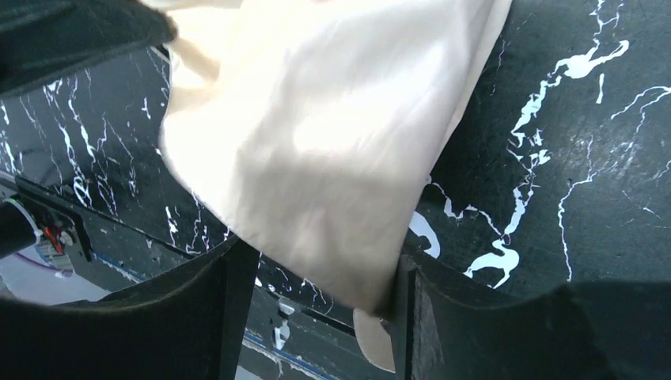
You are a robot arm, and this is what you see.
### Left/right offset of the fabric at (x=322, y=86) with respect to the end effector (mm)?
3 millimeters to the right.

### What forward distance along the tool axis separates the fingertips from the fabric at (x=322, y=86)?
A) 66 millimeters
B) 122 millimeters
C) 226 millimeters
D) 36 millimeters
D

